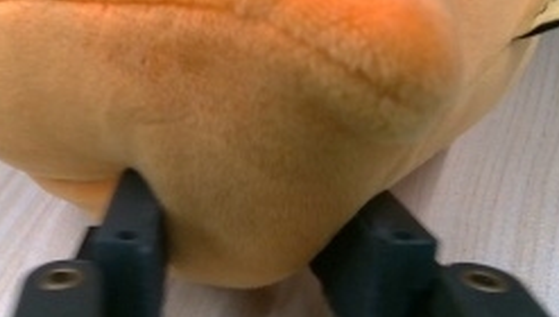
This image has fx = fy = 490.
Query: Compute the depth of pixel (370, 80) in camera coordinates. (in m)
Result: 0.064
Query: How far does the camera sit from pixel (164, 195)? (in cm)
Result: 8.2
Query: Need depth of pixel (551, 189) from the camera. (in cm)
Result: 13.3
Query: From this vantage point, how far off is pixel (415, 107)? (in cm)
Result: 6.6
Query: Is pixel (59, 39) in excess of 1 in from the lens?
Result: yes
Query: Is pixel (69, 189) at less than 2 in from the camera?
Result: no
